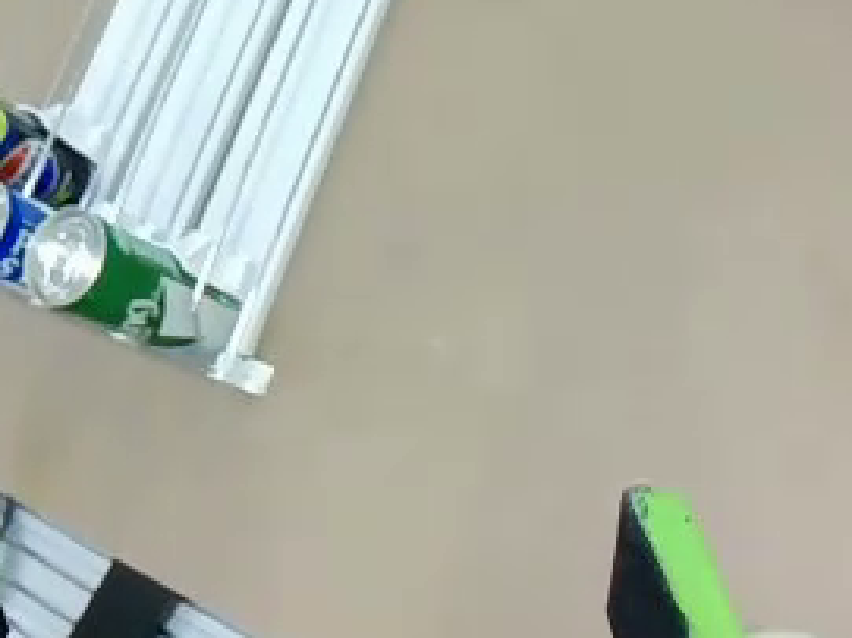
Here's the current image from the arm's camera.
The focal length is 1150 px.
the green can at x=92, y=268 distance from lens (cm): 55.2
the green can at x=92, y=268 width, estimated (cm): 4.9
